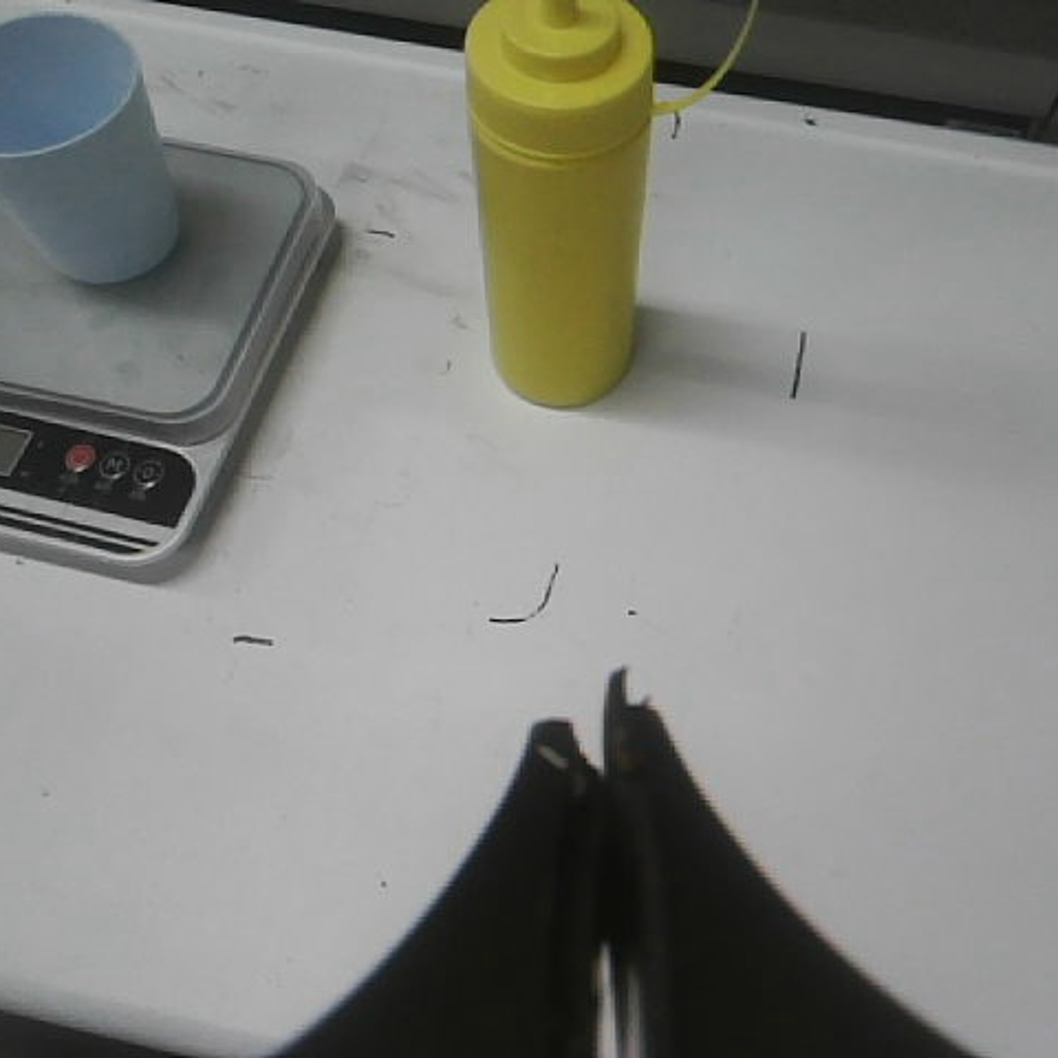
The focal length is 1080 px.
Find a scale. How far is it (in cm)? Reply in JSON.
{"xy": [65, 419], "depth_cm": 44.4}
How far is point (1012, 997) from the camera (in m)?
0.361
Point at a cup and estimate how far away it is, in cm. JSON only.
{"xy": [40, 104], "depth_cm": 42.5}
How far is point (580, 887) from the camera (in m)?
0.082
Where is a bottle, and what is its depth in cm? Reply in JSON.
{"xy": [558, 67], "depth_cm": 33.2}
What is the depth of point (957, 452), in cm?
46.7
